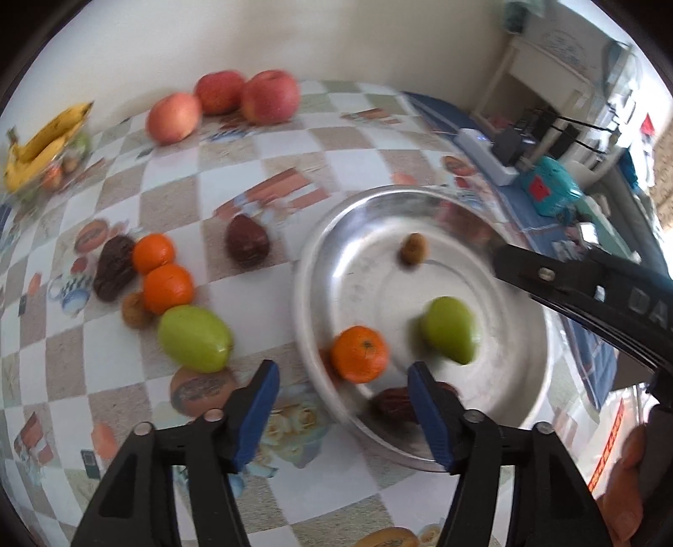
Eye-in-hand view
How far off is the spot at pixel (241, 456) from whoever took this picture, in mm?
Answer: 62 millimeters
Depth to the spot at pixel (413, 489), please. [mm]
Answer: 147 millimeters
Which one's nearer, the spot at pixel (470, 245) or the spot at pixel (443, 414)?
Answer: The spot at pixel (443, 414)
Tell which is farther away: the spot at pixel (537, 237) or the spot at pixel (442, 307).
Answer: The spot at pixel (537, 237)
how far away is the spot at pixel (292, 338) from the camera in this shot
[mm]
Answer: 179 millimeters
